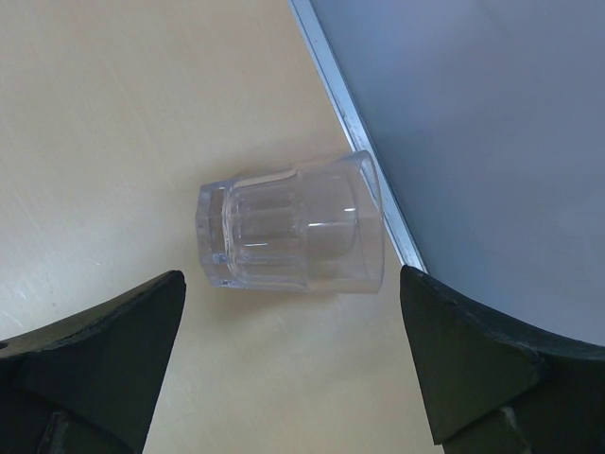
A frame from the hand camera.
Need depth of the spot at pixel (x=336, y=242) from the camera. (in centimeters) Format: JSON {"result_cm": 20.4}
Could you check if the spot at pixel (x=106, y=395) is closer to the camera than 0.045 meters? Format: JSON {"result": false}
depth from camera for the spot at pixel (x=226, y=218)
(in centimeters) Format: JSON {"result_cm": 19.2}
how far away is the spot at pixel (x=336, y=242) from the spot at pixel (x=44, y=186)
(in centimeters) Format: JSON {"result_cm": 14.6}
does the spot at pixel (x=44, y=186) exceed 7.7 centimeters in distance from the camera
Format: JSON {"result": true}
